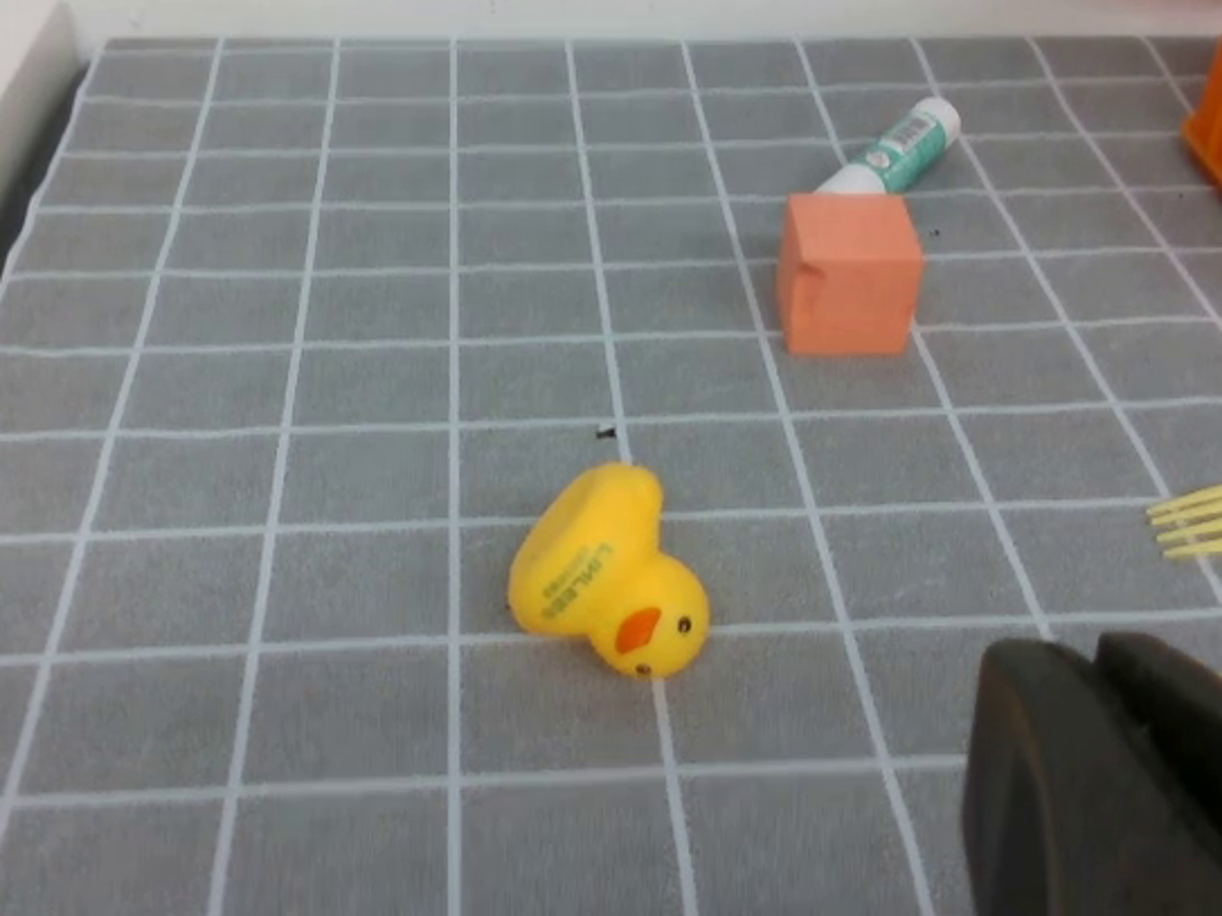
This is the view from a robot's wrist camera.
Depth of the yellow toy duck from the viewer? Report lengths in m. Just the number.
0.324
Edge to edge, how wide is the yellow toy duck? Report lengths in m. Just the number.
0.048
